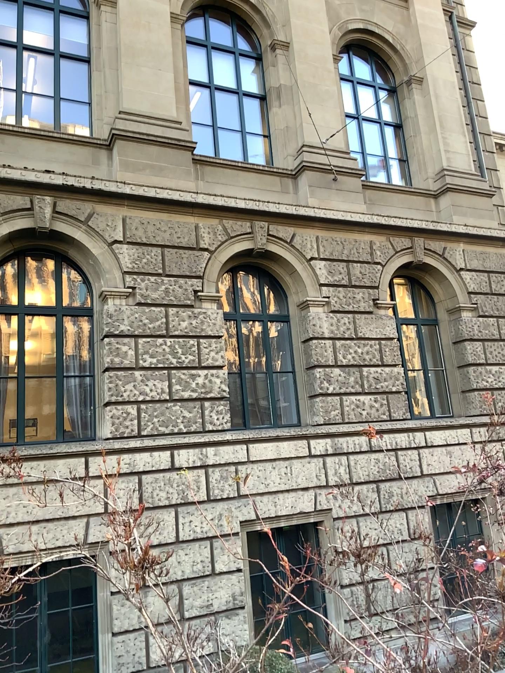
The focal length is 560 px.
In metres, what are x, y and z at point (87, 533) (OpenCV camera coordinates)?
(-0.57, 0.71, 1.93)

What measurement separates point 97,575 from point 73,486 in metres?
0.31

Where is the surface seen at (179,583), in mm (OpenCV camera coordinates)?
(-258, 905, 1982)

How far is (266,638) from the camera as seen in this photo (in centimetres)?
196

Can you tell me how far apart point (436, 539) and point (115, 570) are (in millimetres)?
1608

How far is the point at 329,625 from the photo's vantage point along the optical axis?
1.88 metres

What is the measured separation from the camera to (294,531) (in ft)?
9.68

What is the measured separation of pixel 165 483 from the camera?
6.65ft

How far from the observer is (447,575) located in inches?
94.4

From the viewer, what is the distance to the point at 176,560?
1.99 metres

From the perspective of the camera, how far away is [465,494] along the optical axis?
9.41ft

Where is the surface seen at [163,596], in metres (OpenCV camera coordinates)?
(-0.31, 0.93, 1.94)

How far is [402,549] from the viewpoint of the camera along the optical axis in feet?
8.38

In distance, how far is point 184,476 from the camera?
2084 millimetres
